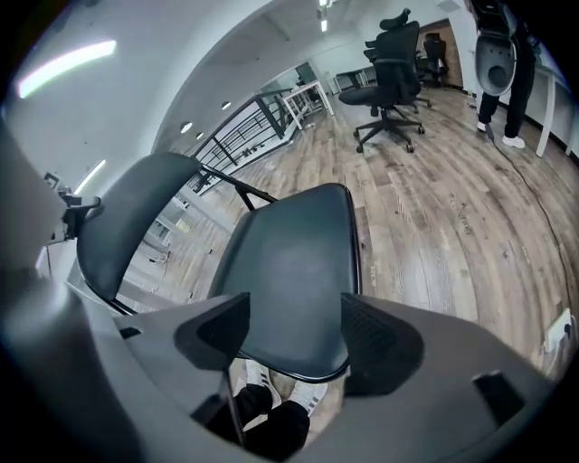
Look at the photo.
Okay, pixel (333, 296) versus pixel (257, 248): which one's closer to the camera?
Pixel (333, 296).

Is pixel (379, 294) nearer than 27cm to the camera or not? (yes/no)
No.

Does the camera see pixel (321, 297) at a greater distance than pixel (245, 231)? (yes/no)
No.

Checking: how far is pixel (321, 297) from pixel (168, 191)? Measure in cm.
45.4cm.

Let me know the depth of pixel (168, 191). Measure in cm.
30.2cm.

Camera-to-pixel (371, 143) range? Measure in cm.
102.7cm.

